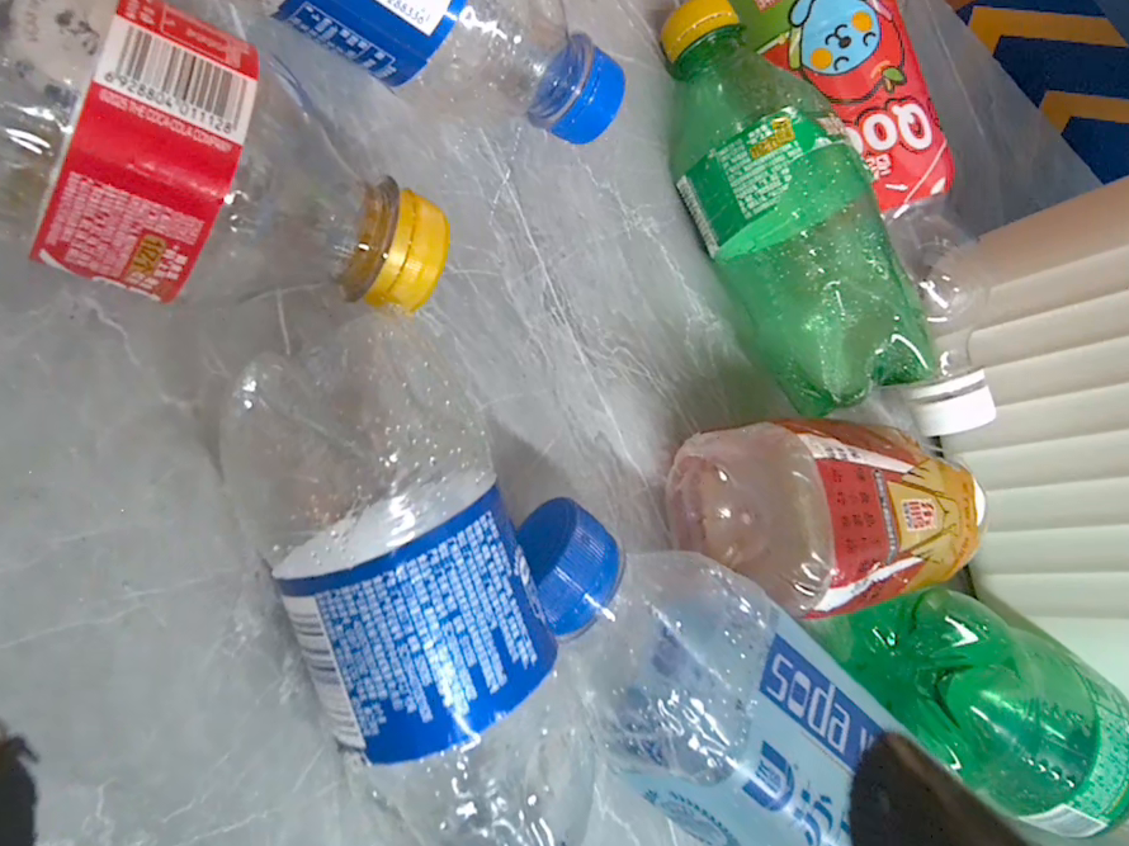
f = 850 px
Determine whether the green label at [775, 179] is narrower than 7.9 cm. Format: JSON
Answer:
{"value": true}
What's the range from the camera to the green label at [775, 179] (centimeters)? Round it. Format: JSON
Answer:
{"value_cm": 30}
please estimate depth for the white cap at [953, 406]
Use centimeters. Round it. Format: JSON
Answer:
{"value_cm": 34}
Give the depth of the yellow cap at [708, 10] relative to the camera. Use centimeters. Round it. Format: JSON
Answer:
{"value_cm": 34}
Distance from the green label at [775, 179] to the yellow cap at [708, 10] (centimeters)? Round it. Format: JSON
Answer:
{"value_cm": 8}
